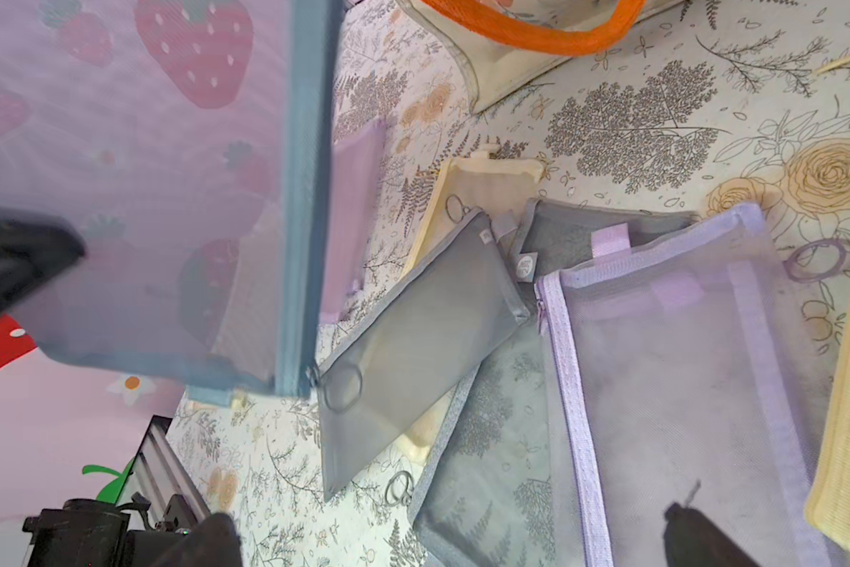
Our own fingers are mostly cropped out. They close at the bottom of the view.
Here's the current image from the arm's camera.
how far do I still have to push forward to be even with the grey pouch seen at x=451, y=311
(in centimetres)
26.8
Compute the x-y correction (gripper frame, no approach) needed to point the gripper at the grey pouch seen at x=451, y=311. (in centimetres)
left: 0.2 / down: 11.2
